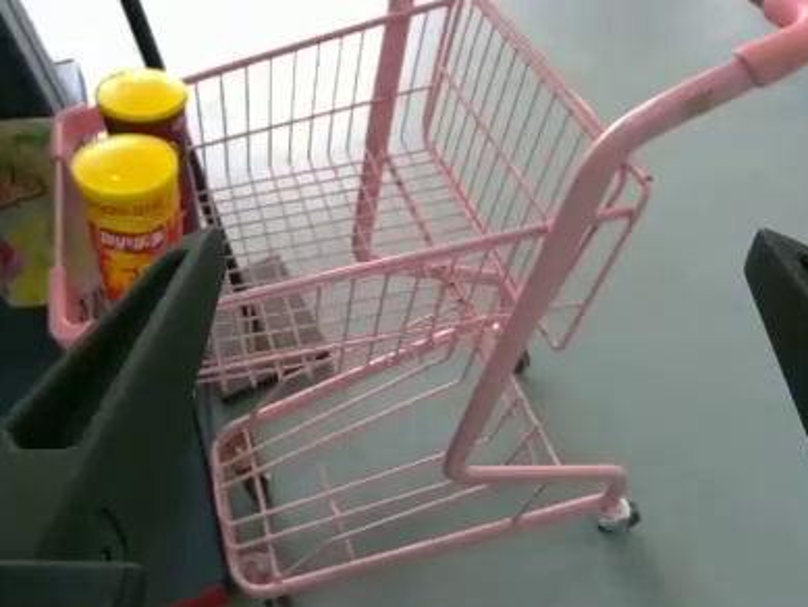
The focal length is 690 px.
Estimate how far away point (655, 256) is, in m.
1.498
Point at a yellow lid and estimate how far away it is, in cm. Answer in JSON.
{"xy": [125, 167], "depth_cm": 46.8}
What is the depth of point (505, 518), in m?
1.098
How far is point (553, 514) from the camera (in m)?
0.996
